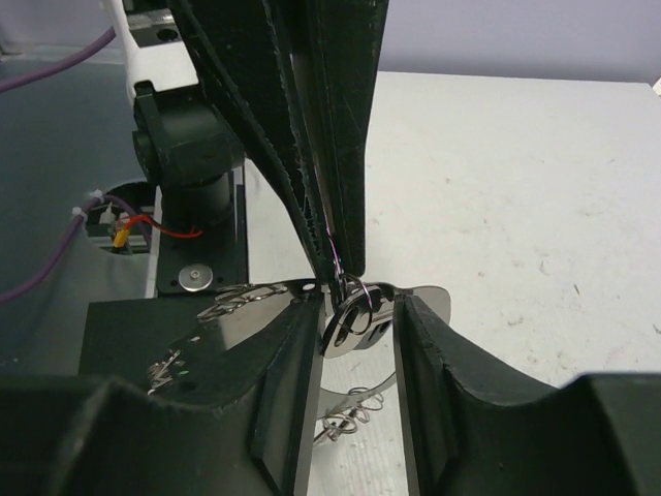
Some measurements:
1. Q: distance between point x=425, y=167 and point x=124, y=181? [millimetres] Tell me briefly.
That's roughly 343 mm.
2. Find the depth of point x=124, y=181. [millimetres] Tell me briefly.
Looks like 494 mm.
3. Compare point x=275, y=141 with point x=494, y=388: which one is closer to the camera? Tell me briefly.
Point x=494, y=388 is in front.
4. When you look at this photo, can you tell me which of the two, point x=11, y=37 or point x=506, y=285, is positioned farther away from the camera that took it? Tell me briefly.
I'd go with point x=11, y=37.
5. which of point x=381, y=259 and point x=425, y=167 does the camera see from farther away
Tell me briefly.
Point x=425, y=167 lies farther out.
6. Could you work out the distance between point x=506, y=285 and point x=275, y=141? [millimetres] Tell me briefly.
413 mm or so.
